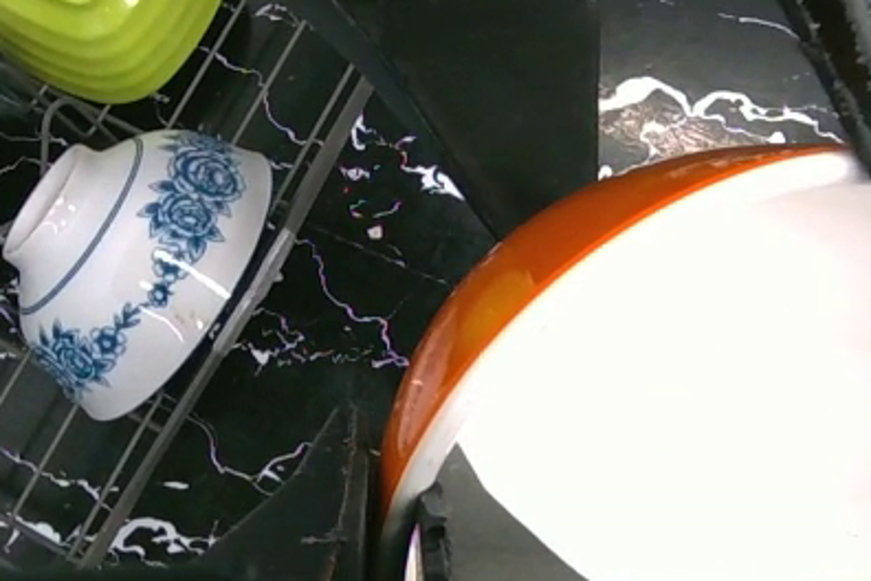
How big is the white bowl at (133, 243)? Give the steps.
Actual size ~ 9.8 cm
Opposite edges: (44, 368), (208, 139)
Apparent size = sqrt((208 - 44)**2 + (368 - 139)**2) = 282 px
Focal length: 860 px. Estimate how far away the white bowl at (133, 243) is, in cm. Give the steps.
Distance from the camera = focal length * actual size / apparent size = 860 * 9.8 / 282 = 29.9 cm
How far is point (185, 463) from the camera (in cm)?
37.6
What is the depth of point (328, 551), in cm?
8.5
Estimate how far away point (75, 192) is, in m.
0.285
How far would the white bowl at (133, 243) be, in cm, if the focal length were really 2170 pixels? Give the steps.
Distance from the camera = focal length * actual size / apparent size = 2170 * 9.8 / 282 = 75.4 cm
